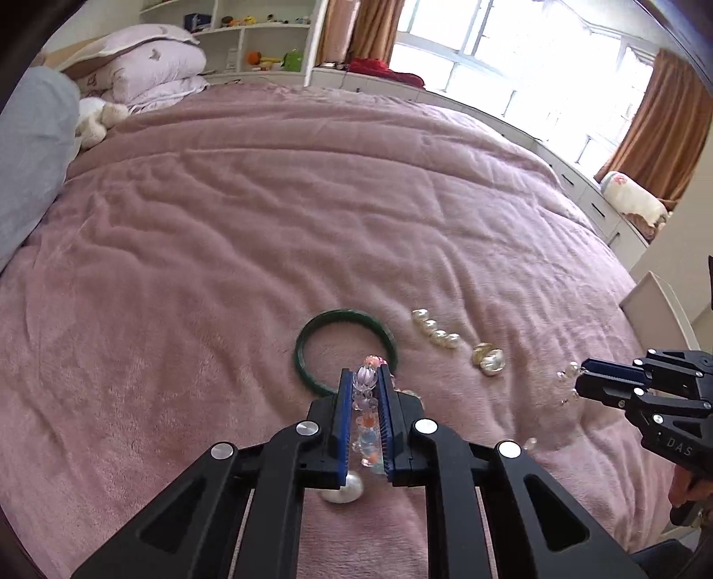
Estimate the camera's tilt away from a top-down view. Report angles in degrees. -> 42
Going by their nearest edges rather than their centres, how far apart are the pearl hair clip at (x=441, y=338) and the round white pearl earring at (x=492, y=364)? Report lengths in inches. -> 1.0
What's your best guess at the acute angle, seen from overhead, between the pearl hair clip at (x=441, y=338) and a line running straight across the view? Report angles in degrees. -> 40
